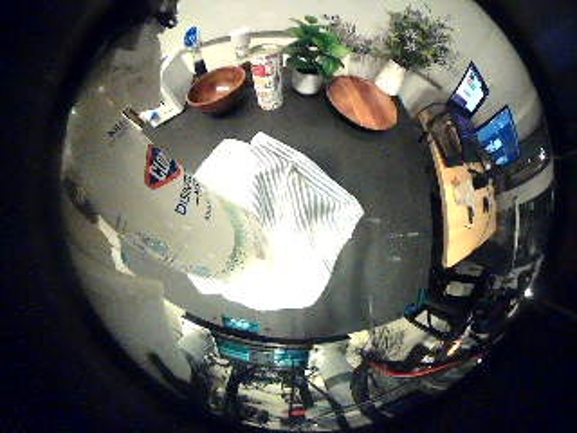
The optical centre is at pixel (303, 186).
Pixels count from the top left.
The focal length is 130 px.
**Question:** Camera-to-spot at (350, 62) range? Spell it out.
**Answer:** forty-two centimetres

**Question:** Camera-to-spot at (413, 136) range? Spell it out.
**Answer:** forty-two centimetres

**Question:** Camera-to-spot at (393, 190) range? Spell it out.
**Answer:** thirty-four centimetres

